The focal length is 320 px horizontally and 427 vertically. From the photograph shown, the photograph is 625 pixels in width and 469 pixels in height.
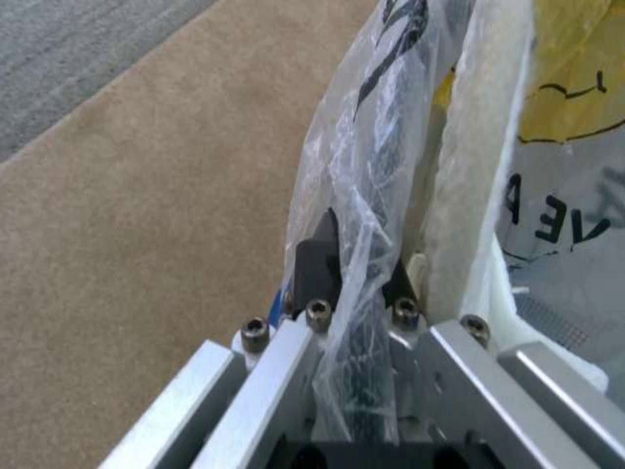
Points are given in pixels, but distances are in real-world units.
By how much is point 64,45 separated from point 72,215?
0.235 m

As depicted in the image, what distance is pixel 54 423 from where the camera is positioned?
30.1 cm

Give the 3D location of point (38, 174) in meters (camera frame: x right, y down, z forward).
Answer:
(-0.337, -0.057, 0.387)

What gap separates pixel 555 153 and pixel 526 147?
0.046ft

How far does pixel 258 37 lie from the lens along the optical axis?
0.593 m

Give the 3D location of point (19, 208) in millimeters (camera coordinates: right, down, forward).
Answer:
(-341, -24, 366)

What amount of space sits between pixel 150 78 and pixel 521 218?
1.678ft

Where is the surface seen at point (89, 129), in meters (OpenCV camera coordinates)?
(-0.303, -0.109, 0.428)

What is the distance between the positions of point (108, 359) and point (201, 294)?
0.349 ft

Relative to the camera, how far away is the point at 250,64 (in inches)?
22.05

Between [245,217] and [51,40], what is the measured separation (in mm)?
361

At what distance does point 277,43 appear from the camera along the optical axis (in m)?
0.601

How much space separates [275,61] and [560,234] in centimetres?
51.0

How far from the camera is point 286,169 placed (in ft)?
1.614

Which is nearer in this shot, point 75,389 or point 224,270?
point 75,389

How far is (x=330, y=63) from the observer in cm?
62.3

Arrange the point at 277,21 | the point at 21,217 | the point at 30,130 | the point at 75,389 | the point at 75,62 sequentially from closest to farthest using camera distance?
1. the point at 75,389
2. the point at 21,217
3. the point at 30,130
4. the point at 75,62
5. the point at 277,21

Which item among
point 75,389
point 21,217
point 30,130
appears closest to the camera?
point 75,389

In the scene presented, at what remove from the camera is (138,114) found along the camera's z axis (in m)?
0.459

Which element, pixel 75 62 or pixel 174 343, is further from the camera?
pixel 75 62

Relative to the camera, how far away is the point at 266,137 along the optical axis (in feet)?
1.658

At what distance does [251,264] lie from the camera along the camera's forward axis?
0.416m

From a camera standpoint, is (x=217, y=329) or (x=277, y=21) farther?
(x=277, y=21)
